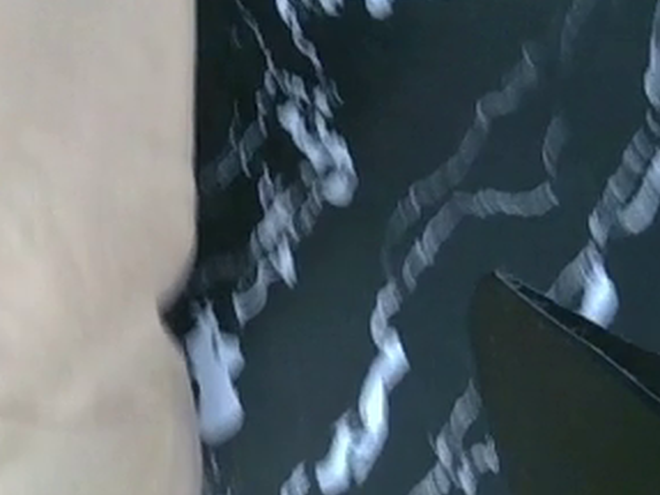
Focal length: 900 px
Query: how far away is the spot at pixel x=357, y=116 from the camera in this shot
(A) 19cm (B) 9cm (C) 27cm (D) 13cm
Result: C
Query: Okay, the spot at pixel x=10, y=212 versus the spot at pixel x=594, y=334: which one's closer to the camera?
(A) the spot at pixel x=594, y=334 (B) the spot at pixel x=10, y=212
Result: A
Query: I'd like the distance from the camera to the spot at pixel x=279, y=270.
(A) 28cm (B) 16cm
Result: A
